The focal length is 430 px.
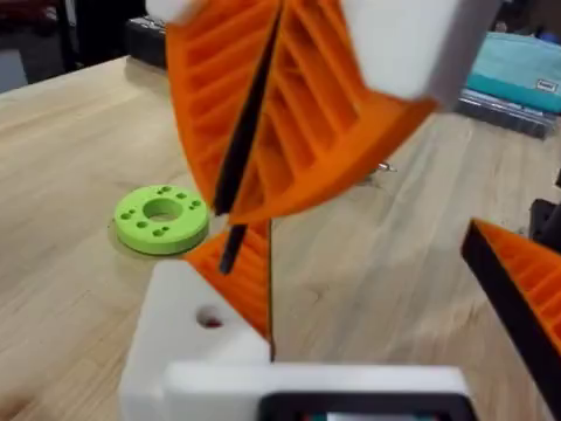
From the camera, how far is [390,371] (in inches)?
3.31

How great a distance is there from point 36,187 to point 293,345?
12.28 inches

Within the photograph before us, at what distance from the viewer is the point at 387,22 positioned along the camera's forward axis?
0.098m

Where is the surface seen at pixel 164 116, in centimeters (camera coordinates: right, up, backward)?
(-16.6, 13.4, -60.4)

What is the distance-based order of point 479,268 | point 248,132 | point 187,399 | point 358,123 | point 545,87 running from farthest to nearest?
1. point 545,87
2. point 479,268
3. point 248,132
4. point 358,123
5. point 187,399

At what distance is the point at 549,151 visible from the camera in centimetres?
70.2

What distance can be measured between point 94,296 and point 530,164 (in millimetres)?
627

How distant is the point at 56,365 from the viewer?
28.8 centimetres

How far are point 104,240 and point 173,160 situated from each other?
15.6 cm

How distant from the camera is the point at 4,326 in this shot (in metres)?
0.304

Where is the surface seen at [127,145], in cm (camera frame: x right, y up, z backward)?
(-19.1, 8.1, -52.7)

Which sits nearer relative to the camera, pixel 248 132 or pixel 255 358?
pixel 255 358

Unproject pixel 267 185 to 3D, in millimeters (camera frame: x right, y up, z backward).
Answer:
(-4, 7, -124)

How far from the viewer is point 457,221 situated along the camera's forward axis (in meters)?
0.501

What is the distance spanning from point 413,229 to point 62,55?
7.409ft

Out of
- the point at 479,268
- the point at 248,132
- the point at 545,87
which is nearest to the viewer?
the point at 248,132

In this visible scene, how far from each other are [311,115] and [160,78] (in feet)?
2.138

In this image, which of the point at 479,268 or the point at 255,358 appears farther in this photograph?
the point at 479,268

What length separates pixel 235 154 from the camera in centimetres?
13.0

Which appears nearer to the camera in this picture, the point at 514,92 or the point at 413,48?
the point at 413,48

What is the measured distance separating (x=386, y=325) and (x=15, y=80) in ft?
5.080

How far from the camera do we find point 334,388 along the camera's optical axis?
0.263 feet

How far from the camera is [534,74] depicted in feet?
2.433
